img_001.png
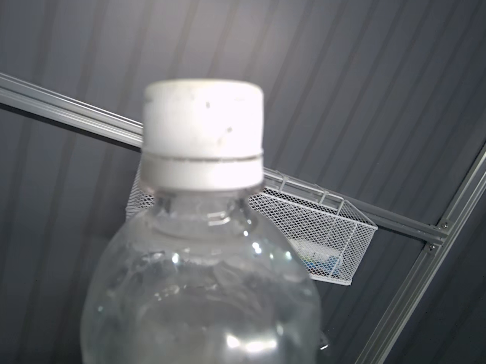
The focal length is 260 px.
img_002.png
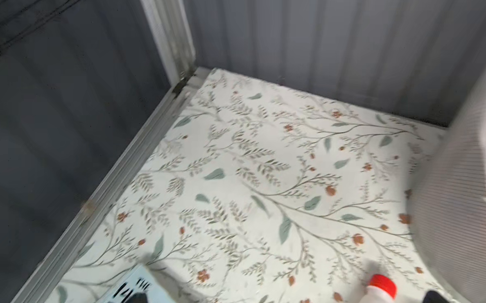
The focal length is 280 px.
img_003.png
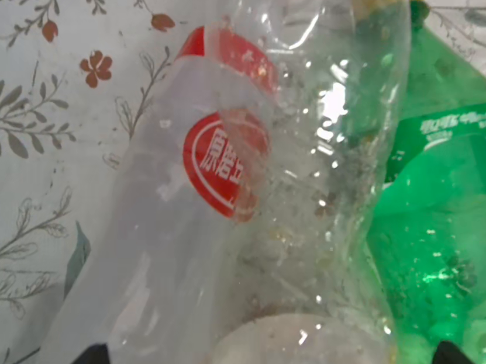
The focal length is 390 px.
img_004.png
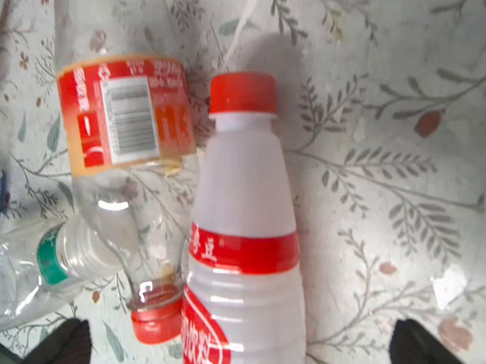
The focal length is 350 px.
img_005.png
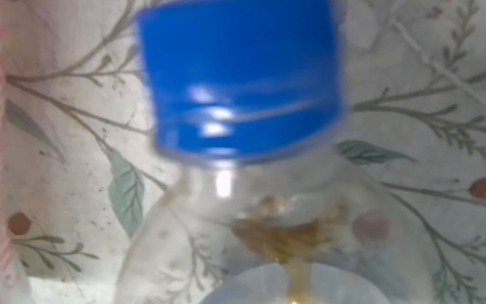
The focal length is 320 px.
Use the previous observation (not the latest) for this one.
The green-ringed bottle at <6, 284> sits 22.8 centimeters from the camera.
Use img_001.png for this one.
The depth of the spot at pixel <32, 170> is 33.0 centimeters.
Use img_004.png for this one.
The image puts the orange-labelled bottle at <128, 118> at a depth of 14.8 centimeters.
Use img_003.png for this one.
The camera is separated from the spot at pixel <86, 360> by 9.2 centimeters.
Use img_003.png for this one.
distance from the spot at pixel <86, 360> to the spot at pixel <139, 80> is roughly 13.6 centimeters
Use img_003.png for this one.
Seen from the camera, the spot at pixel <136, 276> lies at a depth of 13.9 centimeters.
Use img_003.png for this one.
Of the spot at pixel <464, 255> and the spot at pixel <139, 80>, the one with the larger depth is the spot at pixel <139, 80>.
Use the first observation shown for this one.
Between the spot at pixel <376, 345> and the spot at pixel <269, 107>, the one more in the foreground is the spot at pixel <269, 107>.
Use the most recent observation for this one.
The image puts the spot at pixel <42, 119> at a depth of 10.6 centimeters.
